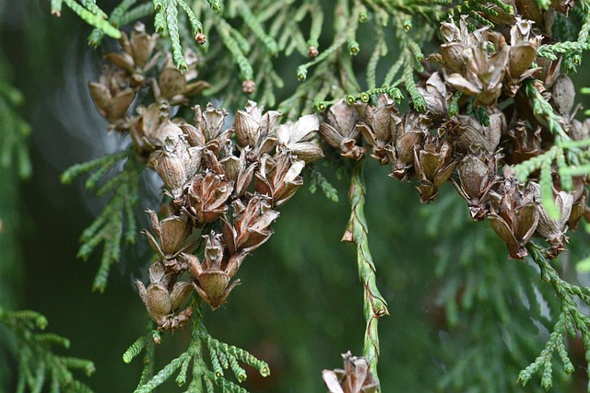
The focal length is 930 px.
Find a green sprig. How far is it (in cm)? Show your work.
Location: (113, 209)
Opposite edges: (102, 290), (113, 154)
Apparent size = √((113 − 102)² + (290 − 154)²) = 136 px
Actual size ≈ 3.1 cm
Depth = focal length × actual size ÷ apparent size = 930 × 3.1 ÷ 136 = 21.2 cm
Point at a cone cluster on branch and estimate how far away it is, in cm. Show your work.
Location: (203, 175)
Opposite edges: (139, 26), (230, 291)
Apparent size = √((230 − 139)² + (291 − 26)²) = 280 px
Actual size ≈ 5.2 cm
Depth = focal length × actual size ÷ apparent size = 930 × 5.2 ÷ 280 = 17.3 cm
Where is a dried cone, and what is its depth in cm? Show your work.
Location: (515, 218)
Opposite edges: (515, 179), (515, 259)
Apparent size = 259 − 179 = 80 px
Actual size ≈ 1.4 cm
Depth = focal length × actual size ÷ apparent size = 930 × 1.4 ÷ 80 = 16.3 cm
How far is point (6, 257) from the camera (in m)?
0.262
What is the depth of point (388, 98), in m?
0.178
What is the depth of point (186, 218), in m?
0.170
